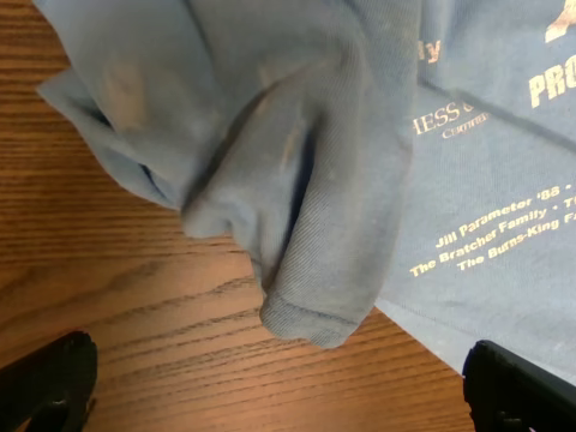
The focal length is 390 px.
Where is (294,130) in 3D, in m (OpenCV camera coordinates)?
(0.002, -0.025, 0.114)

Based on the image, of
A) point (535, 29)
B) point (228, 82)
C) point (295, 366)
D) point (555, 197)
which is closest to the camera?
point (228, 82)

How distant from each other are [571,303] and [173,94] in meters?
0.211

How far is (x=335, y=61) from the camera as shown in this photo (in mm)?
113

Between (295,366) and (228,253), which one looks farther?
(295,366)

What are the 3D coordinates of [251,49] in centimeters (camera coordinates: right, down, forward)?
(-1.1, -5.0, 11.7)

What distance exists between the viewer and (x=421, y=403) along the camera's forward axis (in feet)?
0.724

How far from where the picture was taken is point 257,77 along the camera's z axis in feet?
0.389

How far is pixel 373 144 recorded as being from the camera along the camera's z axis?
126mm

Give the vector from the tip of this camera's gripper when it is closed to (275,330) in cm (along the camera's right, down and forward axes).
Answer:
(-0.2, 0.5, 3.7)

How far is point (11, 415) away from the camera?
2.61 inches

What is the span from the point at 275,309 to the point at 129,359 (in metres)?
0.092

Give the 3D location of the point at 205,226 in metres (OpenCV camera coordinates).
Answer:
(-0.028, 0.003, 0.132)

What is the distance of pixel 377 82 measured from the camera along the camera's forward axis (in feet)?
0.416

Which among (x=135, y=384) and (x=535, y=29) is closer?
(x=535, y=29)

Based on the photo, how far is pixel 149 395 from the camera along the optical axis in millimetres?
188

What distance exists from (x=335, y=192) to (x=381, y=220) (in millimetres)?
25

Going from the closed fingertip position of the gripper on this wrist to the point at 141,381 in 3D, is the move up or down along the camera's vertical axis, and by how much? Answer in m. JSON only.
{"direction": "down", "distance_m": 0.045}

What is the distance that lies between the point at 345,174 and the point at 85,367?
8.5cm

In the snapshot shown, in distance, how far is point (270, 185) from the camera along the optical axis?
0.388 feet

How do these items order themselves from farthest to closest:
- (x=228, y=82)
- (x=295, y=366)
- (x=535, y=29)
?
(x=295, y=366) > (x=535, y=29) > (x=228, y=82)

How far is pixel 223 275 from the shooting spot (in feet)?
0.555

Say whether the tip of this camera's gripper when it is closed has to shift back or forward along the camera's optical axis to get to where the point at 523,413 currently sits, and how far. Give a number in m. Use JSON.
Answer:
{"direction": "back", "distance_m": 0.021}

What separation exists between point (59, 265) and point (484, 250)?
181 millimetres

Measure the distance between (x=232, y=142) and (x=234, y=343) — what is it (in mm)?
105

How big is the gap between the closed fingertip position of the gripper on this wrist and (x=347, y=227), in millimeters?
45
